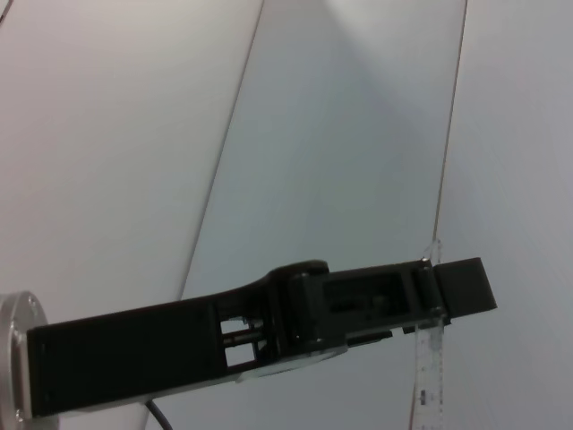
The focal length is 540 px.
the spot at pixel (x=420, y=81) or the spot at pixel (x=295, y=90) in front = the spot at pixel (x=420, y=81)
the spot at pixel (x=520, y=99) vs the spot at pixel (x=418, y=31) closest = the spot at pixel (x=520, y=99)
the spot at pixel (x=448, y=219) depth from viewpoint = 56.6 centimetres
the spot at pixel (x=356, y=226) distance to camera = 64.8 centimetres
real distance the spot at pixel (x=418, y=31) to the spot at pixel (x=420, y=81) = 7.7 centimetres
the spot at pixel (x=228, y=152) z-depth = 89.5 centimetres
